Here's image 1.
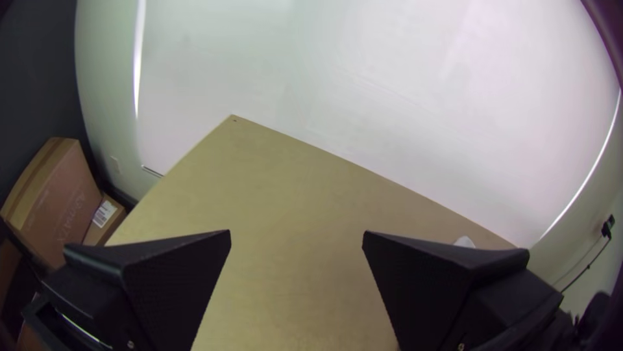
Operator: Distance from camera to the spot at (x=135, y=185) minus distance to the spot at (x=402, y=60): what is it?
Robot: 529 mm
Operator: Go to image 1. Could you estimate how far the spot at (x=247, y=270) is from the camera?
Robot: 293 mm
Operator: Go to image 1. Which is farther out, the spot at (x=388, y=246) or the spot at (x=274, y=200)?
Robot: The spot at (x=274, y=200)
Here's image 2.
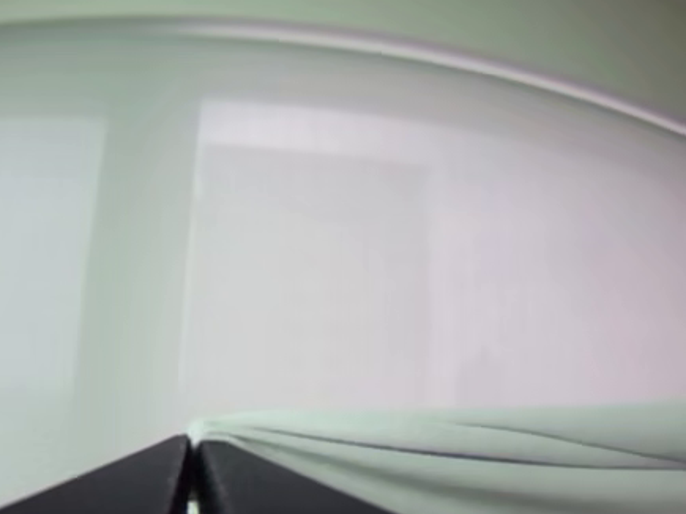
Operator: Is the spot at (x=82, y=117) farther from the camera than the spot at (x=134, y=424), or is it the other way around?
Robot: The spot at (x=82, y=117)
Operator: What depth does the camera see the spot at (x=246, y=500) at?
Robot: 61 mm
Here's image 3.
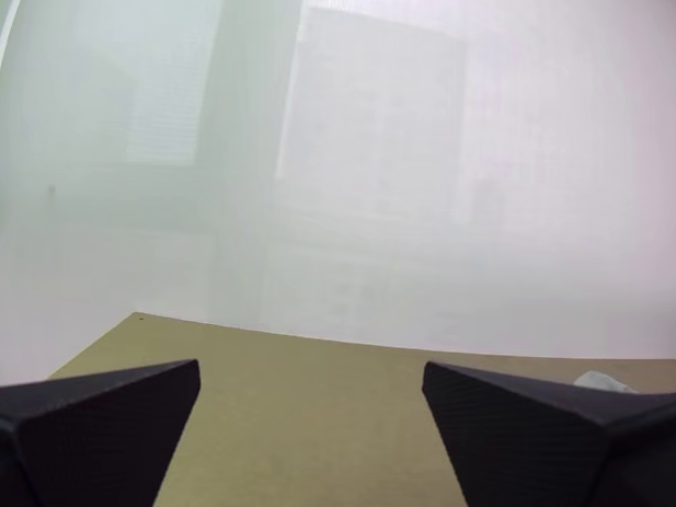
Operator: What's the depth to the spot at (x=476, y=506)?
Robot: 72 mm
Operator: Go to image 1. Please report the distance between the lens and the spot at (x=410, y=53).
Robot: 391 mm
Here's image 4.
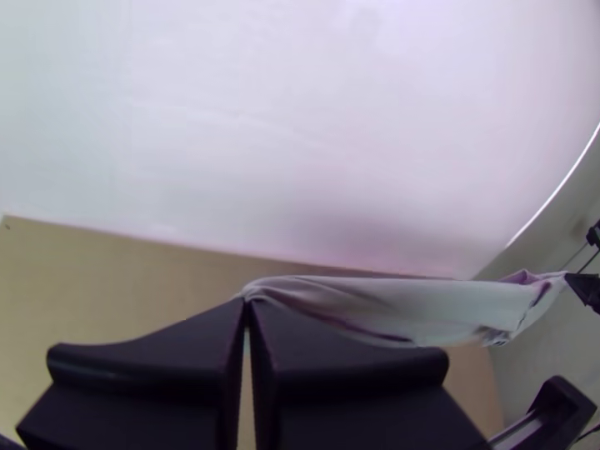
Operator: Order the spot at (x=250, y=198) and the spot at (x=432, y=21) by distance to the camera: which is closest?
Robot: The spot at (x=432, y=21)
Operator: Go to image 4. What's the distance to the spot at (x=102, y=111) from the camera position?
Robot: 275 mm
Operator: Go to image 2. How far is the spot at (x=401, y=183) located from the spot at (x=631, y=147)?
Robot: 471 mm
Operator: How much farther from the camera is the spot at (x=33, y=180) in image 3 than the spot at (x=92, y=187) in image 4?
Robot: 151 mm
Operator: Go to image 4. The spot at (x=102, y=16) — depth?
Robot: 192 mm
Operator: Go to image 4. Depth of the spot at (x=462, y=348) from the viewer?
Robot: 639 mm
